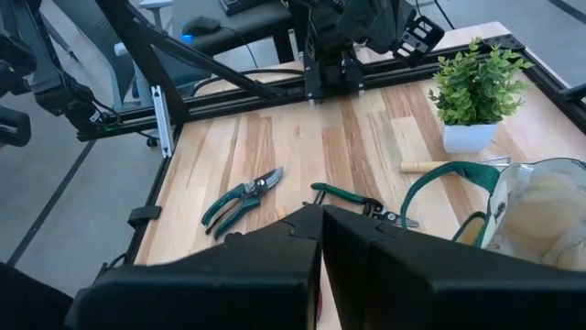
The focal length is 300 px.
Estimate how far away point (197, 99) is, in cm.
72.1
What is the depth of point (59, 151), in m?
2.250
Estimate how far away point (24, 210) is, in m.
1.882
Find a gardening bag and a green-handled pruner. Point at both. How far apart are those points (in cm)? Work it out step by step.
Gardening bag: pixel (529, 225), depth ≈ 33.6 cm
Green-handled pruner: pixel (249, 192), depth ≈ 50.4 cm
Offset in the image plane ≈ 34.4 cm
Depth offset = 50.4 - 33.6 = 16.8 cm
Distance = sqrt(offset in the image plane^2 + depth offset^2) = sqrt(34.4^2 + 16.8^2) = 38.3 cm
